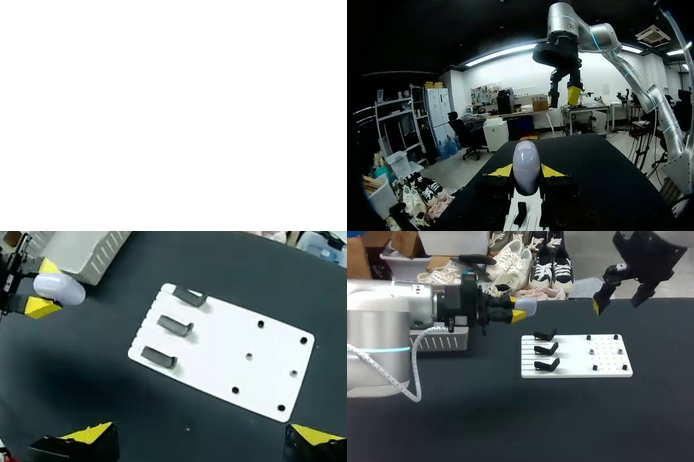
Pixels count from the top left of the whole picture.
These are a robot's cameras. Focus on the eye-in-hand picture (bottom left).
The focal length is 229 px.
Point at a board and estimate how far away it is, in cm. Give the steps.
Location: (225, 356)
Endpoints: (205, 392), (239, 307)
Apparent size = √((239 - 205)² + (392 - 307)²) = 92 px
Real size ≈ 15.9 cm
Distance from the camera = focal length × real size / apparent size = 229 × 15.9 / 92 = 39.6 cm
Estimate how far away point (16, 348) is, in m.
0.454
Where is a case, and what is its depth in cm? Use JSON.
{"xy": [58, 286], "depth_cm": 17.6}
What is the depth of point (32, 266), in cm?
19.1
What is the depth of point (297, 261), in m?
0.427
